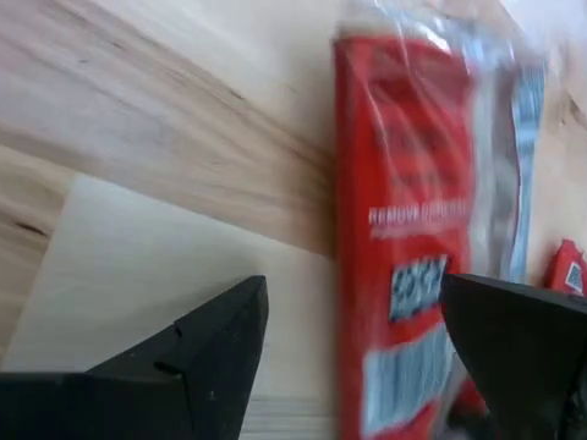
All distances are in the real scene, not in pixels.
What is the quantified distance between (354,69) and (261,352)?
77 mm

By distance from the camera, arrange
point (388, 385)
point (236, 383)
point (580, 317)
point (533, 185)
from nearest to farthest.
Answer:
point (580, 317) < point (236, 383) < point (388, 385) < point (533, 185)

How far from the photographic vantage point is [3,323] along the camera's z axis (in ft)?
0.24

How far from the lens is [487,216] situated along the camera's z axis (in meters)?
0.14

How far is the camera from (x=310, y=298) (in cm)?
11.4

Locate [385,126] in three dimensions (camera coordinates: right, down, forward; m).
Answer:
(0.025, -0.025, 0.106)

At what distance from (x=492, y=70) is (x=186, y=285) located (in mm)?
119

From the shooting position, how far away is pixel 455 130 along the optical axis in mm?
121

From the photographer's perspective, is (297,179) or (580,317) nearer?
(580,317)

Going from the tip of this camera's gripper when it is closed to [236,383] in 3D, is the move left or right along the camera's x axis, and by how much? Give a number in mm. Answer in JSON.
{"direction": "left", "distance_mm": 28}

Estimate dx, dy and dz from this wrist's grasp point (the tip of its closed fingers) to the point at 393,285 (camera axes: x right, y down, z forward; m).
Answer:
(0.013, -0.001, 0.004)

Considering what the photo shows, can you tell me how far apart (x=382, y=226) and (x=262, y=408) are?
0.194 feet

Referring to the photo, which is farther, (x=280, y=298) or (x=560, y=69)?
(x=560, y=69)

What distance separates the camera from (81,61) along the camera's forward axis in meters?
0.08

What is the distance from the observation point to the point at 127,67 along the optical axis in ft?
0.27

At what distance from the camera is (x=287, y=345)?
0.11 metres

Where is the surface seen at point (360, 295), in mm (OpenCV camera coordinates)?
(19, 21, 110)

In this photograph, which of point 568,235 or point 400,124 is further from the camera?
point 568,235

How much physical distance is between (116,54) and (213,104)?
22 millimetres

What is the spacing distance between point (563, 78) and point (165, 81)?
206 mm

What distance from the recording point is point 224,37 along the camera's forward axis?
0.10 meters

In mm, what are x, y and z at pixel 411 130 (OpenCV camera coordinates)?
(33, -25, 111)

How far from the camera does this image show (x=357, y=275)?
0.11m

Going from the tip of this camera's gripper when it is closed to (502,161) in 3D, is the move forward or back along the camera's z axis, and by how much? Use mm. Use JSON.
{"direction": "forward", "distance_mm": 30}

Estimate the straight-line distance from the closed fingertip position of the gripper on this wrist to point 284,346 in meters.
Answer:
0.02

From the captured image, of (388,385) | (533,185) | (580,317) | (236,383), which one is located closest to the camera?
(580,317)

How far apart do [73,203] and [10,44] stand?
3.0 cm
